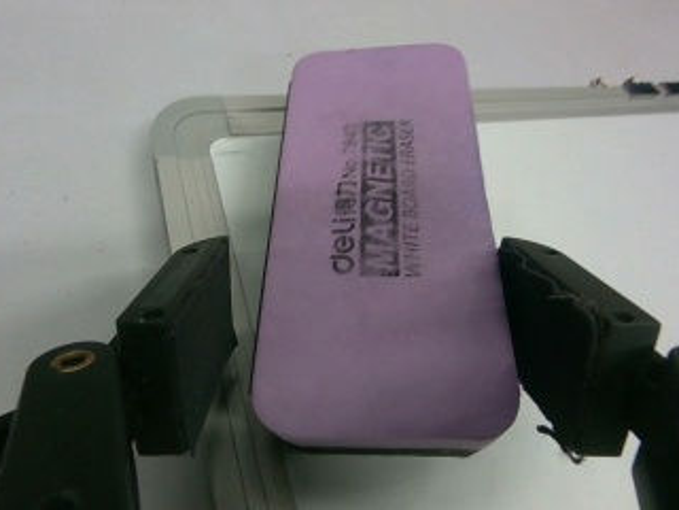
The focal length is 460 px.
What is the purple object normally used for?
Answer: It is used to wipe marker writing off a whiteboard.
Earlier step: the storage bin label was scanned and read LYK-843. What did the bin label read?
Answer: LYK-843
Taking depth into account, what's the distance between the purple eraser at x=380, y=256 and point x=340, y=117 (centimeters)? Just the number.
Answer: 3.8
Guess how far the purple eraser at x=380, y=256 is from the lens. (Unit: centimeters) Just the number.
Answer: 9.0
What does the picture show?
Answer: A purple magnetic whiteboard eraser sits between two black gripper jaws, over the corner of a grey-framed whiteboard.
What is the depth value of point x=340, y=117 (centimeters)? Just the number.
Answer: 10.8
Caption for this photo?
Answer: Purple eraser between gripper jaws
